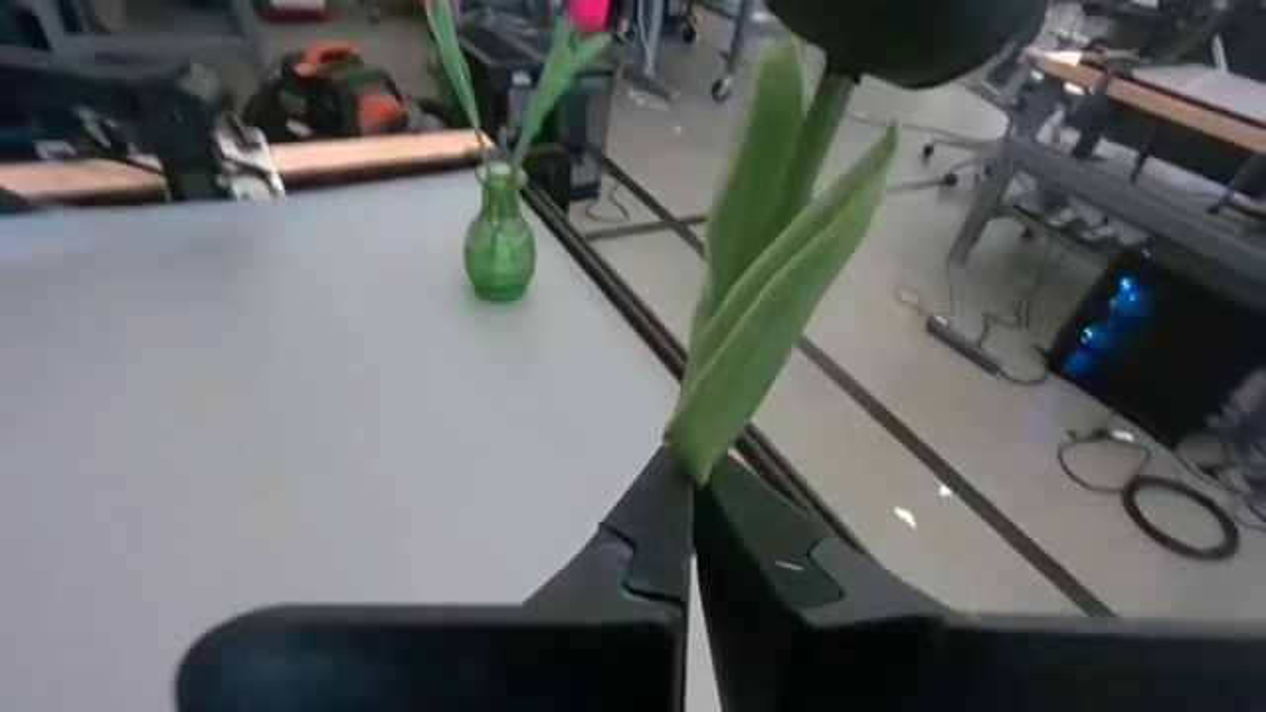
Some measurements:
- With the leaf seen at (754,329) as the goal, is the required motion of the green vase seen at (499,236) to the left or to the right in the image?
= right
- Would getting the green vase to the leaf involve moving it closer to the camera or farther from the camera?
= closer
- Is the measured width of the green vase below 30 mm?
= no
